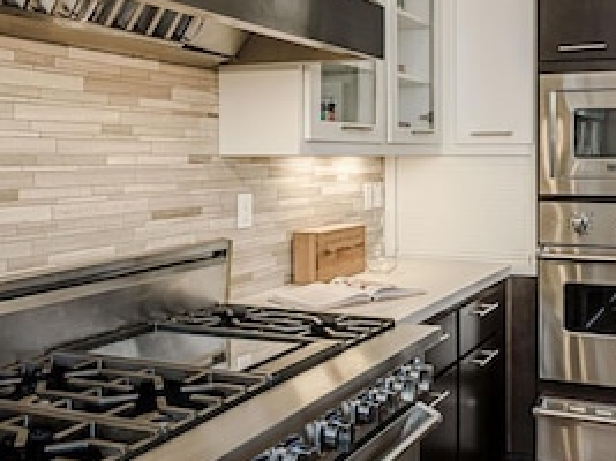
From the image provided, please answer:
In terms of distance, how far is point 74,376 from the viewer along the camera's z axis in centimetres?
166

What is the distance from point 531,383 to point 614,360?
1.20 ft

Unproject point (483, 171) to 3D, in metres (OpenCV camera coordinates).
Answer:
(0.74, -0.25, 3.11)

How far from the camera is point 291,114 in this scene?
2.21 m

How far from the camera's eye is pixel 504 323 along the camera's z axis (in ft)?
9.79

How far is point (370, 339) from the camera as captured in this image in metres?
1.88

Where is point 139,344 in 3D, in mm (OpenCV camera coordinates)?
(-388, 272, 1978)

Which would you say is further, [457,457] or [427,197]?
[427,197]

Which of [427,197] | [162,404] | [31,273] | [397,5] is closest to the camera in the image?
[162,404]

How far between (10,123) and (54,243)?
0.29 m

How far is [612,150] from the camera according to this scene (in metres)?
2.74

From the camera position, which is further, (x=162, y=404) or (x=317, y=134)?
(x=317, y=134)

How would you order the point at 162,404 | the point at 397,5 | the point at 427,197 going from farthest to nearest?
the point at 427,197, the point at 397,5, the point at 162,404

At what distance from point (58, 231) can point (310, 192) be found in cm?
104

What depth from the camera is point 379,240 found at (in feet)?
10.8

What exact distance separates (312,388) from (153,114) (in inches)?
38.1

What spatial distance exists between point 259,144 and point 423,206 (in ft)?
3.87

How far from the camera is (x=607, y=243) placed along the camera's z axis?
2.77m

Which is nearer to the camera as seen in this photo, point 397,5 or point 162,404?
point 162,404

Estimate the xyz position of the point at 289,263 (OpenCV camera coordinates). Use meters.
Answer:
(-0.05, 0.11, 2.69)

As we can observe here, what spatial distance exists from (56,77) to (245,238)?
80cm

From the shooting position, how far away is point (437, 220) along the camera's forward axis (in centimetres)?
323

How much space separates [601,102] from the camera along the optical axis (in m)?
2.75
